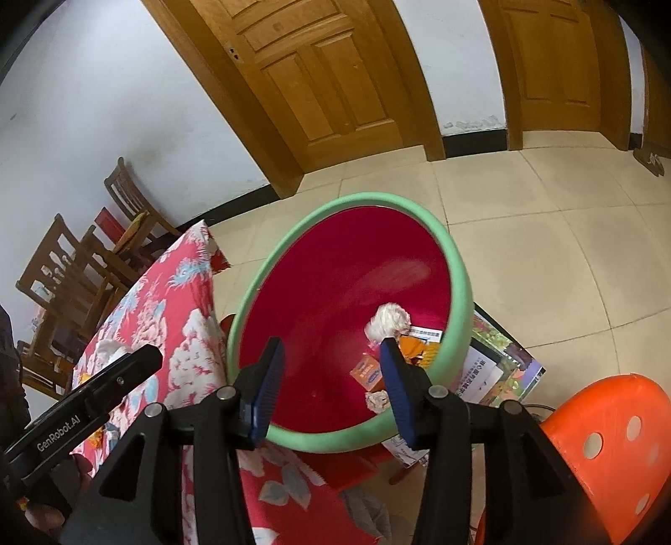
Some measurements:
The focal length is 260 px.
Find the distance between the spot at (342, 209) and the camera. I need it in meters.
approx. 0.280 m

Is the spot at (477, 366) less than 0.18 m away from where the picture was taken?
no

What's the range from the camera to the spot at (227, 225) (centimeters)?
approx. 168.5 cm

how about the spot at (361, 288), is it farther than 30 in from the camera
no

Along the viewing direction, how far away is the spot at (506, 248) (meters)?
approx. 0.722 m

